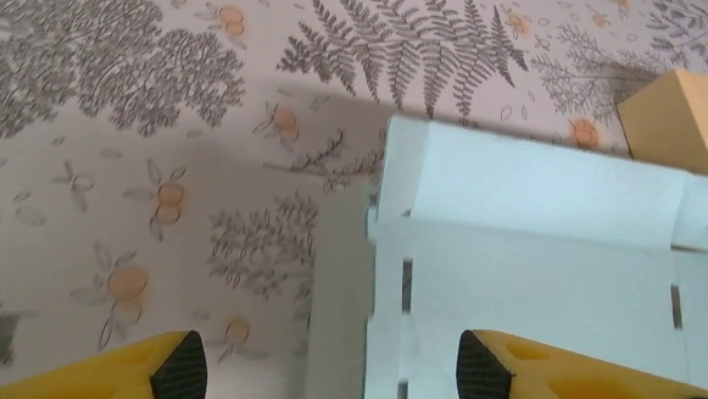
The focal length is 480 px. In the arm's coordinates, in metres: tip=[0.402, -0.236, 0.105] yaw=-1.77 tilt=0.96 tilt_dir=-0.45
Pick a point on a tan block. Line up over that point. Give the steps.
Tan block: pixel (665, 116)
Going straight down, the gripper lands at: (246, 381)
Offset right in the picture ≈ 0.224 m
Offset up in the picture ≈ 0.139 m
Picture right, in the arm's axes = (cos(yaw), sin(yaw)) = (cos(-1.77), sin(-1.77)) = (-0.198, -0.980)
Picture up, in the arm's axes = (-sin(yaw), cos(yaw)) = (0.980, -0.198)
Move = offset right * picture right + offset up * picture up = 0.224 * (-0.198, -0.980) + 0.139 * (0.980, -0.198) = (0.092, -0.247) m
Target = tip + move = (0.402, -0.236) + (0.092, -0.247) = (0.494, -0.483) m
Distance to move = sqrt(0.092^2 + (-0.247)^2) = 0.264 m
Already lined up (within 0.02 m)? 0.264 >= 0.02, so no
